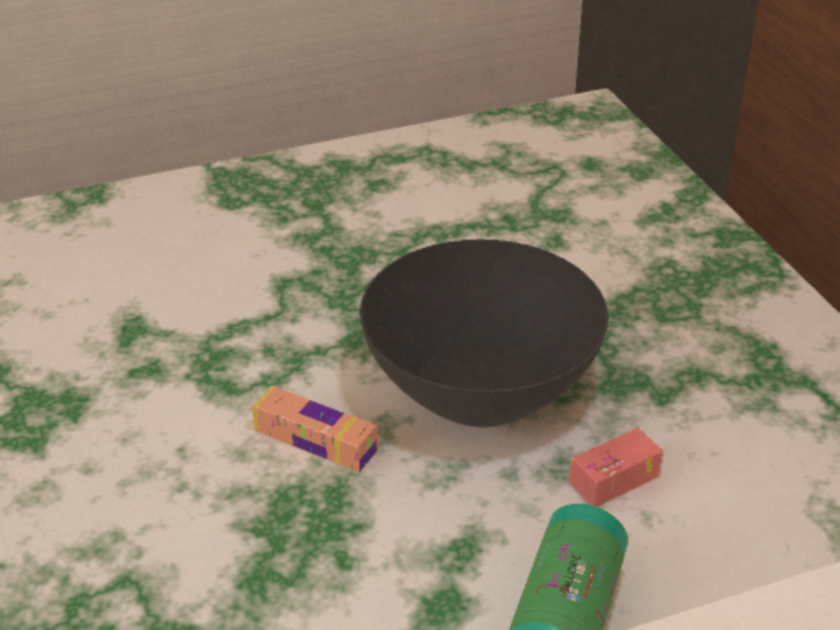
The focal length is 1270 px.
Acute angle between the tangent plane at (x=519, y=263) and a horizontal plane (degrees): 70 deg
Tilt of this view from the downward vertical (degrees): 52 deg
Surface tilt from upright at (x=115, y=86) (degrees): 0 deg
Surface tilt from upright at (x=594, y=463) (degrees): 89 deg
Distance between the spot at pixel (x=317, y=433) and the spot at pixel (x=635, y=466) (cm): 23.1 centimeters
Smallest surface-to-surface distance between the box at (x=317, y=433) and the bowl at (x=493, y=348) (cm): 3.2 centimeters
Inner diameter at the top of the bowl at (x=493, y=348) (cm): 18.4 centimeters
